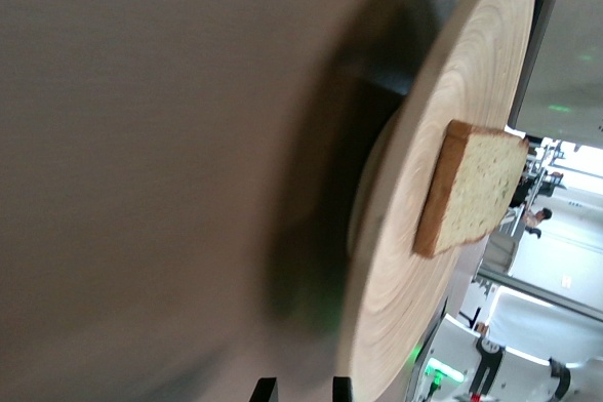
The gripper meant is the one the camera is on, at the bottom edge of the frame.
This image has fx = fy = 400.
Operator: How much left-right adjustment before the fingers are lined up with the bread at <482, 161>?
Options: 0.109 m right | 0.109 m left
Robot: 0.109 m right
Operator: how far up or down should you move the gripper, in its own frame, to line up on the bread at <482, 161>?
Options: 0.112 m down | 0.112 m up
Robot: 0.112 m up
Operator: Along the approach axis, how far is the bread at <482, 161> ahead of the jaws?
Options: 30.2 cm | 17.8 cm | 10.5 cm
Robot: 10.5 cm
